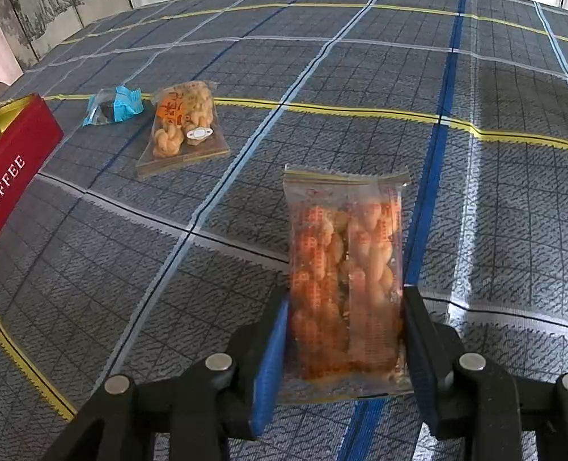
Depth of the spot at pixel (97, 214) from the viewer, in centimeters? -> 19.4 centimeters
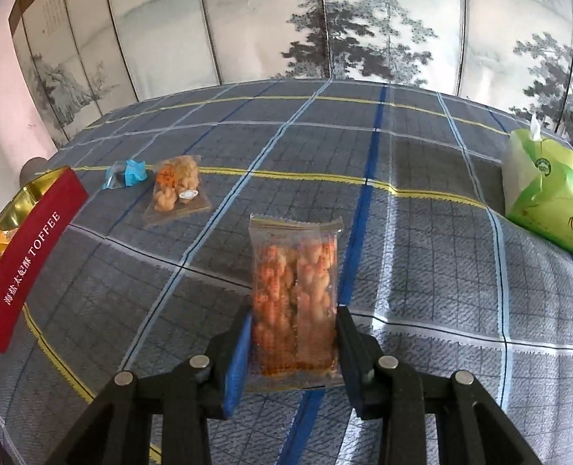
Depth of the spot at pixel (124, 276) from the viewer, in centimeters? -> 16.1 centimeters
